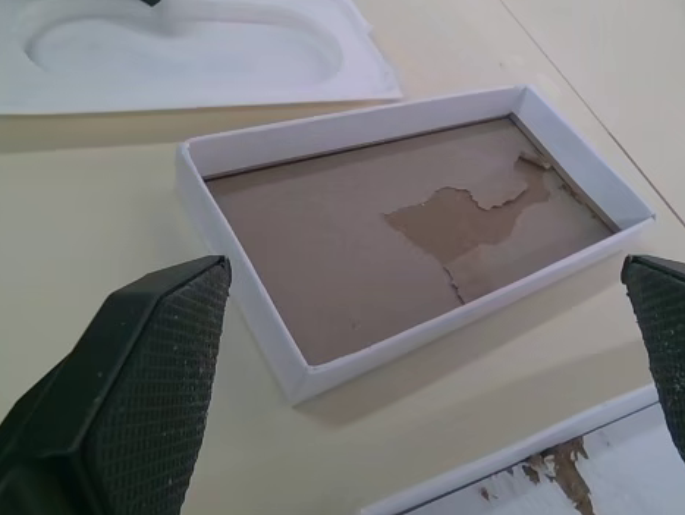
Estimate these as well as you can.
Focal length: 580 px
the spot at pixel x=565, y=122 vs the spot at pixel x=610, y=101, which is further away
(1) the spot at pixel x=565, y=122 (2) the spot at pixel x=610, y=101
2
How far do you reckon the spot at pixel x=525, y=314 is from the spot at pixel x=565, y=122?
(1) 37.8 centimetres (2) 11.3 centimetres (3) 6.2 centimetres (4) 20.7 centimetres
2
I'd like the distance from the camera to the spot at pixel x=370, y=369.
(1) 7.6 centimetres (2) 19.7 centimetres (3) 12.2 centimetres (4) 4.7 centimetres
2
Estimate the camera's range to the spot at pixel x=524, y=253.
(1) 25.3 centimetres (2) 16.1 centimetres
1
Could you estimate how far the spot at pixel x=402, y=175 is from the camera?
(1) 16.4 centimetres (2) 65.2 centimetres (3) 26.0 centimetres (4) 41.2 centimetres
3
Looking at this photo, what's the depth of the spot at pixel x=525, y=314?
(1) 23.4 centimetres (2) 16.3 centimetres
1
